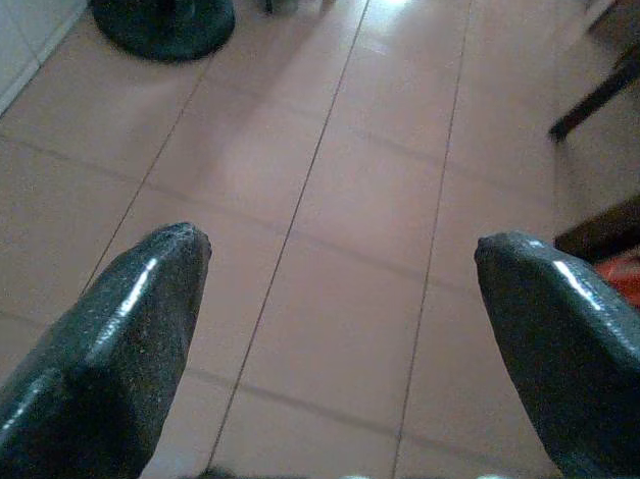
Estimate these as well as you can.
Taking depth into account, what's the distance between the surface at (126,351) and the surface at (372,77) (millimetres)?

~1068 mm.

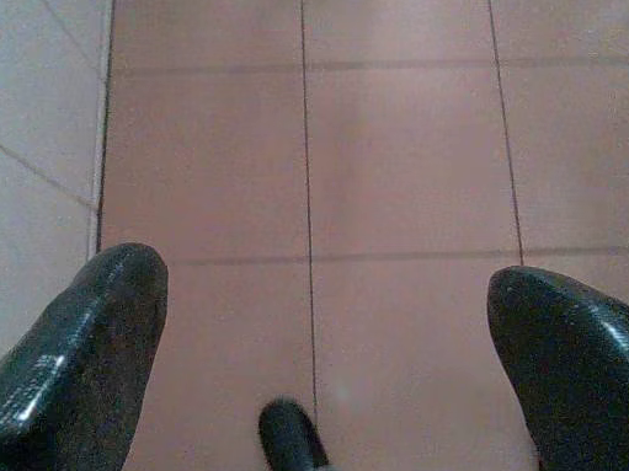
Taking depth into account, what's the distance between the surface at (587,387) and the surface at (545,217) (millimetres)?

~726 mm.

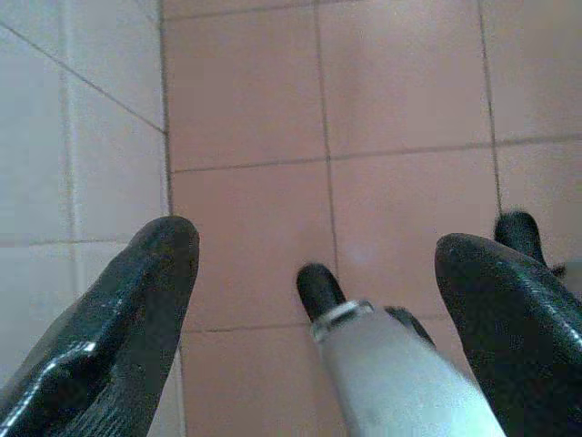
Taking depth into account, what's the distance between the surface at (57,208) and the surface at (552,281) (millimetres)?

~432 mm.

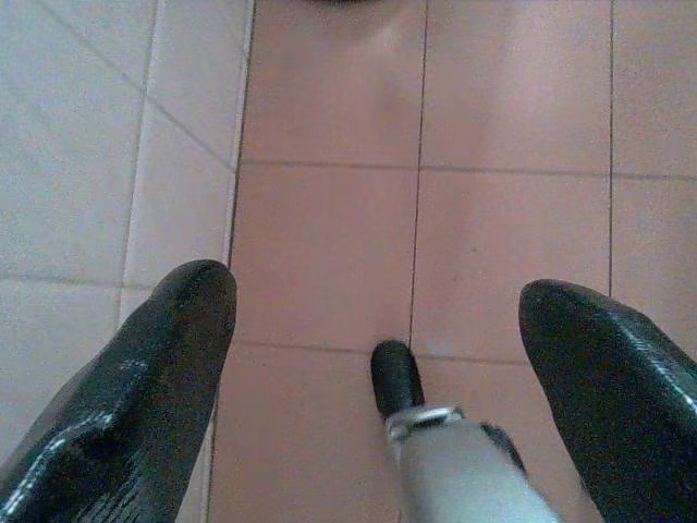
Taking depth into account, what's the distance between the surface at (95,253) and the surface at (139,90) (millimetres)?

~165 mm.

